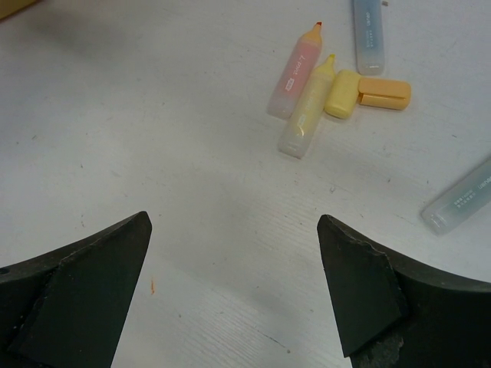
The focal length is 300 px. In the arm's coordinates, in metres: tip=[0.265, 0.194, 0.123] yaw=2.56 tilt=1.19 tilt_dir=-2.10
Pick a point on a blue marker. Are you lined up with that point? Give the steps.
Blue marker: pixel (369, 34)
Going straight down, the gripper lands at: (255, 245)
Gap right in the picture ≈ 0.107 m
Gap up in the picture ≈ 0.187 m
Picture right, in the arm's axes = (cos(yaw), sin(yaw)) = (cos(2.56), sin(2.56)) = (-0.836, 0.549)
Picture up, in the arm's axes = (-sin(yaw), cos(yaw)) = (-0.549, -0.836)
Move = gap right * picture right + gap up * picture up = 0.107 * (-0.836, 0.549) + 0.187 * (-0.549, -0.836) = (-0.192, -0.098) m
Target = tip + move = (0.265, 0.194) + (-0.192, -0.098) = (0.073, 0.096) m
Length of the move = sqrt((-0.192)^2 + (-0.098)^2) = 0.216 m
Lined up (within 0.02 m)? 0.216 >= 0.02, so no
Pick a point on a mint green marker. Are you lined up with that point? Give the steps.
Mint green marker: pixel (469, 195)
Going straight down, the gripper lands at: (255, 245)
Gap right in the picture ≈ 0.168 m
Gap up in the picture ≈ 0.035 m
Picture right, in the arm's axes = (cos(yaw), sin(yaw)) = (cos(2.56), sin(2.56)) = (-0.836, 0.549)
Picture up, in the arm's axes = (-sin(yaw), cos(yaw)) = (-0.549, -0.836)
Move = gap right * picture right + gap up * picture up = 0.168 * (-0.836, 0.549) + 0.035 * (-0.549, -0.836) = (-0.160, 0.063) m
Target = tip + move = (0.265, 0.194) + (-0.160, 0.063) = (0.105, 0.257) m
Length of the move = sqrt((-0.160)^2 + 0.063^2) = 0.172 m
Lined up (within 0.02 m)? 0.172 >= 0.02, so no
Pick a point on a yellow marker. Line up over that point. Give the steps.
Yellow marker: pixel (297, 136)
Going straight down, the gripper lands at: (255, 245)
Gap right in the picture ≈ 0.037 m
Gap up in the picture ≈ 0.090 m
Picture right, in the arm's axes = (cos(yaw), sin(yaw)) = (cos(2.56), sin(2.56)) = (-0.836, 0.549)
Picture up, in the arm's axes = (-sin(yaw), cos(yaw)) = (-0.549, -0.836)
Move = gap right * picture right + gap up * picture up = 0.037 * (-0.836, 0.549) + 0.090 * (-0.549, -0.836) = (-0.080, -0.055) m
Target = tip + move = (0.265, 0.194) + (-0.080, -0.055) = (0.185, 0.139) m
Length of the move = sqrt((-0.080)^2 + (-0.055)^2) = 0.097 m
Already lined up (within 0.02 m)? 0.097 >= 0.02, so no
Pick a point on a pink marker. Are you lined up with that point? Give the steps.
Pink marker: pixel (302, 60)
Going straight down, the gripper lands at: (255, 245)
Gap right in the picture ≈ 0.046 m
Gap up in the picture ≈ 0.163 m
Picture right, in the arm's axes = (cos(yaw), sin(yaw)) = (cos(2.56), sin(2.56)) = (-0.836, 0.549)
Picture up, in the arm's axes = (-sin(yaw), cos(yaw)) = (-0.549, -0.836)
Move = gap right * picture right + gap up * picture up = 0.046 * (-0.836, 0.549) + 0.163 * (-0.549, -0.836) = (-0.128, -0.111) m
Target = tip + move = (0.265, 0.194) + (-0.128, -0.111) = (0.137, 0.083) m
Length of the move = sqrt((-0.128)^2 + (-0.111)^2) = 0.169 m
Lined up (within 0.02 m)? 0.169 >= 0.02, so no
